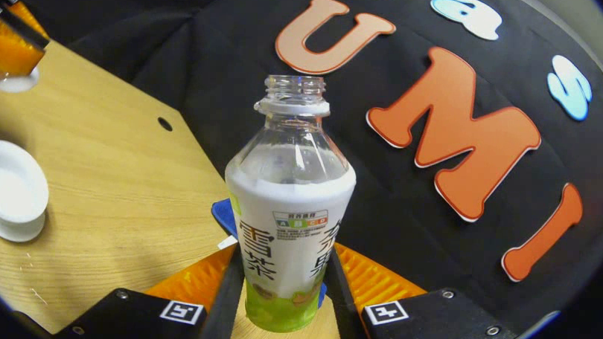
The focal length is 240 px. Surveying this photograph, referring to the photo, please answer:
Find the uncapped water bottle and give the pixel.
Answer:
(289, 219)

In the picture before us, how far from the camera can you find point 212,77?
26.40 inches

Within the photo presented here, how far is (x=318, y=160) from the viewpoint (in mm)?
93

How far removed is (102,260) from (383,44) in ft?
2.422

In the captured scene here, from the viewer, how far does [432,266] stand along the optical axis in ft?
1.445

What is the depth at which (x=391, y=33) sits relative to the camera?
1.718ft

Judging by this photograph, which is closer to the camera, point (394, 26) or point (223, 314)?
point (223, 314)

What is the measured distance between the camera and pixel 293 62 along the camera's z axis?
608 mm

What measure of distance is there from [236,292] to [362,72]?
0.577m

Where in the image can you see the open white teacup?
(8, 188)

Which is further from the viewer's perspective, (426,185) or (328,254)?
(426,185)

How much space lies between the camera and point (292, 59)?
2.008ft

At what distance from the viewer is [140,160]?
37.0 centimetres

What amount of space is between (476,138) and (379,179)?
25.8 centimetres

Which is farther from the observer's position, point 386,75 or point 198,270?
point 386,75

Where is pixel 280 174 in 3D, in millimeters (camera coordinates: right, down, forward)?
(-8, 2, 88)

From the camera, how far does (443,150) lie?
0.459 metres

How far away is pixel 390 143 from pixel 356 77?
0.203 meters

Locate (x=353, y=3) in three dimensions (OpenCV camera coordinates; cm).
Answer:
(18.6, -60.6, 59.0)
